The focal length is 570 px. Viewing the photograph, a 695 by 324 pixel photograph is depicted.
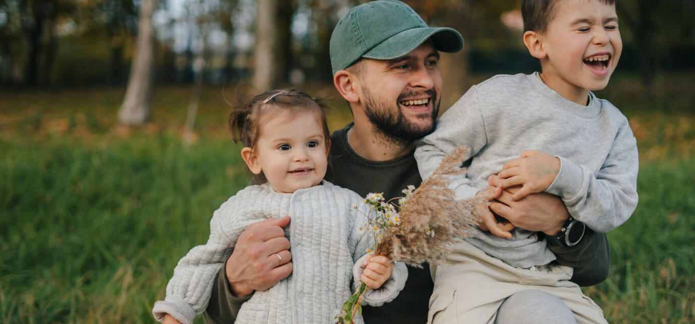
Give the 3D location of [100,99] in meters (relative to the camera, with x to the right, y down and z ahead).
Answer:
(-6.92, -1.76, 15.86)

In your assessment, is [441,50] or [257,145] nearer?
[257,145]

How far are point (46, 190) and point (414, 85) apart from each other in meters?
4.27

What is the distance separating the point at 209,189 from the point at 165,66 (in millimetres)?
26724

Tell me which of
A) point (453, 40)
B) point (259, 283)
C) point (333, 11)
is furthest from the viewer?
point (333, 11)

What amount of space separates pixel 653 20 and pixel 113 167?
17.2m

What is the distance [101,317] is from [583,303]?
2695 millimetres

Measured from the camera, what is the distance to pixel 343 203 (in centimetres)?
211

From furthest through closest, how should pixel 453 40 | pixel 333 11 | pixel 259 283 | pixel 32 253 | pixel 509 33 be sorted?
pixel 509 33, pixel 333 11, pixel 32 253, pixel 453 40, pixel 259 283

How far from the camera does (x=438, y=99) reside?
8.14ft

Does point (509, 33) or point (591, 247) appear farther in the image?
point (509, 33)

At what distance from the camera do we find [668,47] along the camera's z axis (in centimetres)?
2499

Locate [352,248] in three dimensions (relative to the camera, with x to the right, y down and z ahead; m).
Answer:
(0.02, 0.32, 2.09)

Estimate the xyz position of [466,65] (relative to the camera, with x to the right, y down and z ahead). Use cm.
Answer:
(261, -210, 1235)

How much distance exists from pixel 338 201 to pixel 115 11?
23993 mm

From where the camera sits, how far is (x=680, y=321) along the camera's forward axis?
9.69 ft

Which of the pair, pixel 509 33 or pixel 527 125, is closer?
pixel 527 125

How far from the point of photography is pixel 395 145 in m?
2.50

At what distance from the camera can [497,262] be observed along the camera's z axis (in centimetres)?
214

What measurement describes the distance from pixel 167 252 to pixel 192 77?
27.5 meters

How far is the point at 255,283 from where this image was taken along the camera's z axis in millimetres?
2024

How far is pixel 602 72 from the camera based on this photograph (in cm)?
218

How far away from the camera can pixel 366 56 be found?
2429 millimetres
